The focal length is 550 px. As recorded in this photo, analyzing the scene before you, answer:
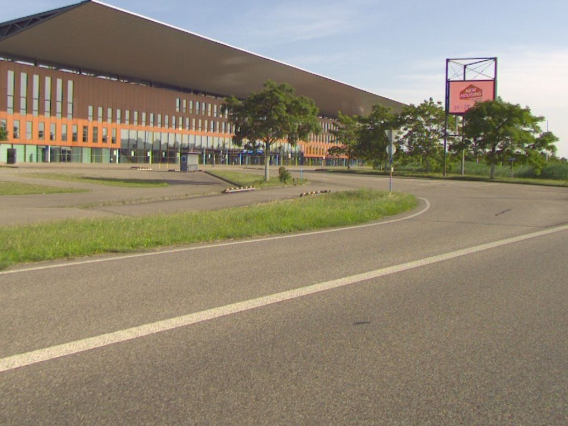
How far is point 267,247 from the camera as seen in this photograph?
35.5 feet

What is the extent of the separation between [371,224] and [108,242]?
26.6 feet

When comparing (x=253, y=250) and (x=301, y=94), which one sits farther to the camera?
(x=301, y=94)

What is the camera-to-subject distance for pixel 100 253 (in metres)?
9.49

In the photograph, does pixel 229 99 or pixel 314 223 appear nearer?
pixel 314 223

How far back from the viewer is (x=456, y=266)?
9.26 metres

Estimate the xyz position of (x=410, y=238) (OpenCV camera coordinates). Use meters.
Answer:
(2.67, 0.51, 12.82)

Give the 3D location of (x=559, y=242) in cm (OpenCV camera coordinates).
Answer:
(557, 53, 1272)

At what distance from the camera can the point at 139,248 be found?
10142 mm

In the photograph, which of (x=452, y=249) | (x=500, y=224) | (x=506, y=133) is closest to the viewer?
(x=452, y=249)

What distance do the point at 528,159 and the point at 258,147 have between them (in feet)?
120

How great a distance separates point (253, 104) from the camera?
160ft

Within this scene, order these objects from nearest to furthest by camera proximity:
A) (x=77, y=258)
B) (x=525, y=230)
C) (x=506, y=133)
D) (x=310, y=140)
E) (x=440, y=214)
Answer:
(x=77, y=258)
(x=525, y=230)
(x=440, y=214)
(x=310, y=140)
(x=506, y=133)

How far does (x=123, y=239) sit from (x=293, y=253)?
11.1 ft

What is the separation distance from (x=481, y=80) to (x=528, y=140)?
11618 mm

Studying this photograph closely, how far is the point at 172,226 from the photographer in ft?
43.0

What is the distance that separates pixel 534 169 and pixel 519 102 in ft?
44.5

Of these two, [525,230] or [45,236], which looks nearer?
[45,236]

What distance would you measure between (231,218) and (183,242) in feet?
14.8

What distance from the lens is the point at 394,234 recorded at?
530 inches

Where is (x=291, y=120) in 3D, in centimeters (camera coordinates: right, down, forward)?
(52, -757, 4759)

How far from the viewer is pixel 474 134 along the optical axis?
7119 cm

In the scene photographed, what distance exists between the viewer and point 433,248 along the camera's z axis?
11.2 metres
